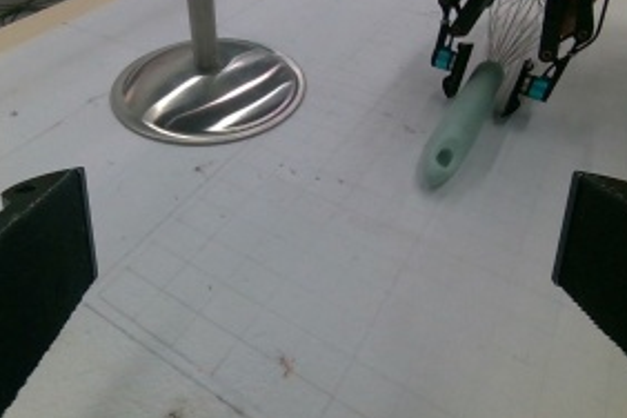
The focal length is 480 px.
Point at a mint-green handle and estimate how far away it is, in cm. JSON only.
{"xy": [450, 143], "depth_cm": 29.1}
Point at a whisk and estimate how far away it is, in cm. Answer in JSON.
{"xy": [516, 10], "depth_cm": 48.1}
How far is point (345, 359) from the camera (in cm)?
21.1
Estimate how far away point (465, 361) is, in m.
0.210
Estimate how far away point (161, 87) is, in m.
0.363
